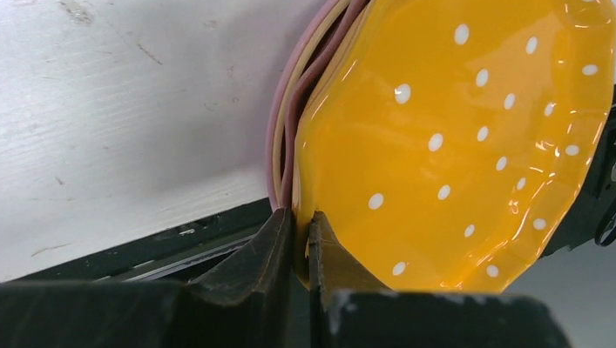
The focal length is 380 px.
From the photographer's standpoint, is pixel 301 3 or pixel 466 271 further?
pixel 466 271

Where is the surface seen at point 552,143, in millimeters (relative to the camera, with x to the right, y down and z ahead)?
(139, -17, 209)

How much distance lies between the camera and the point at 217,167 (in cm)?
19.5

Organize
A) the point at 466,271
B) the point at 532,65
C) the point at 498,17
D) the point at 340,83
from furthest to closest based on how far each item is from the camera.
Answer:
the point at 466,271
the point at 532,65
the point at 498,17
the point at 340,83

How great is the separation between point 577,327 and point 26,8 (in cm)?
60.2

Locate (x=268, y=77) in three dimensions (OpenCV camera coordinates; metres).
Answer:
(-0.019, -0.047, 0.185)

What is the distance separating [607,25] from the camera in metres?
0.173

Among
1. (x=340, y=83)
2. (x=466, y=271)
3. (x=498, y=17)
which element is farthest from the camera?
(x=466, y=271)

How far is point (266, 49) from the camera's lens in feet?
0.586

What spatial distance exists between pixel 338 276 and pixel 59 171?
5.77 inches

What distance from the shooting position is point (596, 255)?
0.400m

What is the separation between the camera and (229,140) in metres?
0.191

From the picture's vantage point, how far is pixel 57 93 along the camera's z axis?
0.155 metres

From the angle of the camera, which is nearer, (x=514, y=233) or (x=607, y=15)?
(x=607, y=15)

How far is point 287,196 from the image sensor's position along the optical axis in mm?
135

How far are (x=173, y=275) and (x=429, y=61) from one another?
6.84 inches

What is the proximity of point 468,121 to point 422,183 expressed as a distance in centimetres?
3.6

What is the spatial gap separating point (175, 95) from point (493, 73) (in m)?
0.146

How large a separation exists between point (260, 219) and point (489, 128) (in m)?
0.132

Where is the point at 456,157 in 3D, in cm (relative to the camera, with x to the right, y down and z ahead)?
(7.1, -0.8, 18.0)

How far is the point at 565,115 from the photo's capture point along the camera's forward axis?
20.3 centimetres

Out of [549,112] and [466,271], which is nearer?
[549,112]

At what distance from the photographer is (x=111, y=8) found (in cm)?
14.9
